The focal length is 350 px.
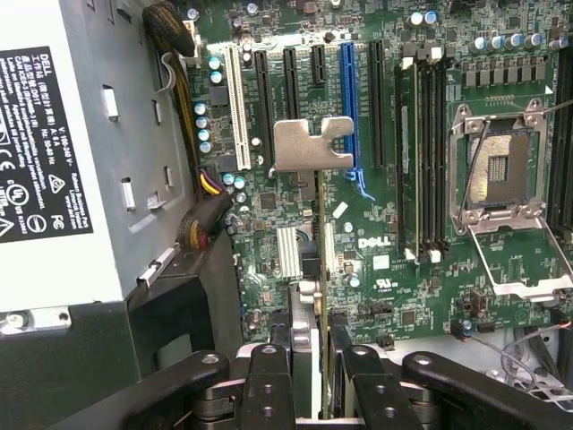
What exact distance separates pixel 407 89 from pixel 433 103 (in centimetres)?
3.4

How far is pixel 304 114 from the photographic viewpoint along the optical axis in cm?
26.3

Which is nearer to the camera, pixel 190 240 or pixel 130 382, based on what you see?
pixel 130 382

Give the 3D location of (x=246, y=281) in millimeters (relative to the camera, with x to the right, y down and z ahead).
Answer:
(-32, 51, 292)

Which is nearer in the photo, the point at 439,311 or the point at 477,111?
the point at 477,111

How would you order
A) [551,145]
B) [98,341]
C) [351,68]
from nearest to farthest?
[98,341] → [351,68] → [551,145]

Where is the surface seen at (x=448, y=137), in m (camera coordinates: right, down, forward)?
(0.127, -0.063, 0.271)

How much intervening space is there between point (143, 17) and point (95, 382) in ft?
0.592

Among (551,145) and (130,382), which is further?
(551,145)

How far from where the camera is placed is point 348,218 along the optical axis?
0.283 meters

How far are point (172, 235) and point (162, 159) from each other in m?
0.045

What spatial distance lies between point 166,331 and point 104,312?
0.027m

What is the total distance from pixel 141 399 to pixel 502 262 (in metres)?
0.306

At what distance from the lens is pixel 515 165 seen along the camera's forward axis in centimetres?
27.5

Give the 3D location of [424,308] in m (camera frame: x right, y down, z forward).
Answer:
(0.121, 0.077, 0.304)

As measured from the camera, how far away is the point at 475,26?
25.4 cm

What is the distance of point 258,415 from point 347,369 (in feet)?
0.112

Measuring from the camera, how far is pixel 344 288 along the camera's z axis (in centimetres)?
29.6

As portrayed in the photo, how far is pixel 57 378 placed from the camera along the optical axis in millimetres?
139

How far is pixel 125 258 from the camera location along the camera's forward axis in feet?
0.472

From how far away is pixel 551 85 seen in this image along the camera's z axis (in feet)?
0.869

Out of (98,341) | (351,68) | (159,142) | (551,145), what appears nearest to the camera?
(98,341)

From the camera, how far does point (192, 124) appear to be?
0.835 feet
